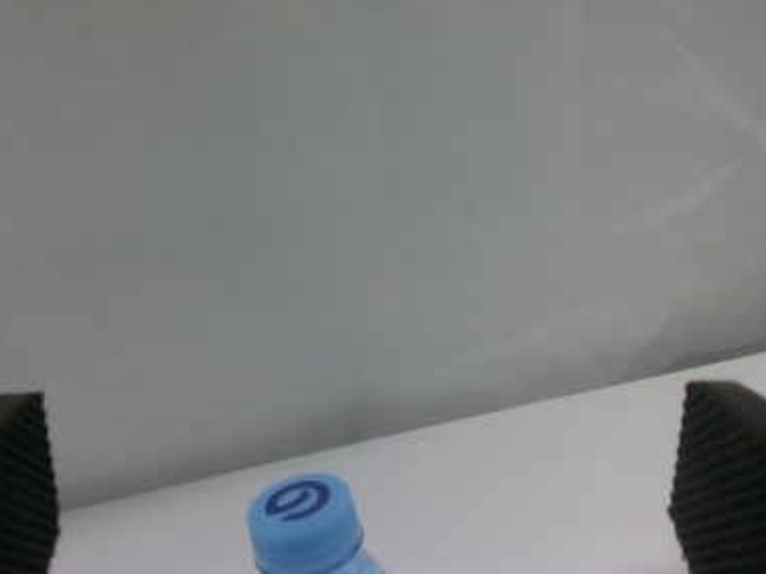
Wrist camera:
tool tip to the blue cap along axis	11.4 cm.
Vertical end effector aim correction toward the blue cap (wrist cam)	Down.
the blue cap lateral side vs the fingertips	Left.
